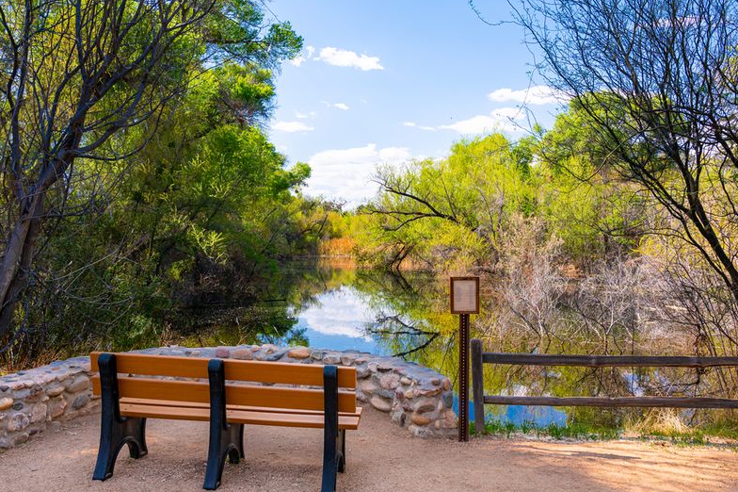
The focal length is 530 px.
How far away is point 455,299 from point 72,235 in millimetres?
7725

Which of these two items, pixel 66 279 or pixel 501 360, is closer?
pixel 501 360

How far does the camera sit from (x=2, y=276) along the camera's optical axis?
5.33m

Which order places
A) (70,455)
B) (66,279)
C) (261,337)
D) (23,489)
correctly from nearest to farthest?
(23,489), (70,455), (66,279), (261,337)

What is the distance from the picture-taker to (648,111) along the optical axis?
17.9ft

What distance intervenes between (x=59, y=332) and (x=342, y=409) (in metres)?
7.11

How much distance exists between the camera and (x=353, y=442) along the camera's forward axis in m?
4.92

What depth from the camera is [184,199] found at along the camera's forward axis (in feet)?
51.7

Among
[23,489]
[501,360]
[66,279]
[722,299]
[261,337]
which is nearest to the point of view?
[23,489]

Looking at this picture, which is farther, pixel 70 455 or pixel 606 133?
pixel 606 133

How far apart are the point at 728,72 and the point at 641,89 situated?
0.87 m

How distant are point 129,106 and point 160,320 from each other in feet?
31.8

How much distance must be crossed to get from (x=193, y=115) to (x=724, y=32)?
13.9m

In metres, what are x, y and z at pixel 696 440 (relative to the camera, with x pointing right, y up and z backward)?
(3.39, -2.02, -5.55)

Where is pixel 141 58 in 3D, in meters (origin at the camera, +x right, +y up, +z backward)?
(-2.24, 1.84, -5.18)

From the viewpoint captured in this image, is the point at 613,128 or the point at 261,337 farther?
the point at 261,337

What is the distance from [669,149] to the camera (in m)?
6.39

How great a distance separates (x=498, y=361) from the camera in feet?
17.9

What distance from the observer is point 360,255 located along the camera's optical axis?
3497cm

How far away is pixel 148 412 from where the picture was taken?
3802 mm

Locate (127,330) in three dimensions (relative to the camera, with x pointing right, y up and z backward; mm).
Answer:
(-5210, -1817, -11361)

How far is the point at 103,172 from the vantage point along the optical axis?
1069 centimetres

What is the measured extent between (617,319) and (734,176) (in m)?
5.20
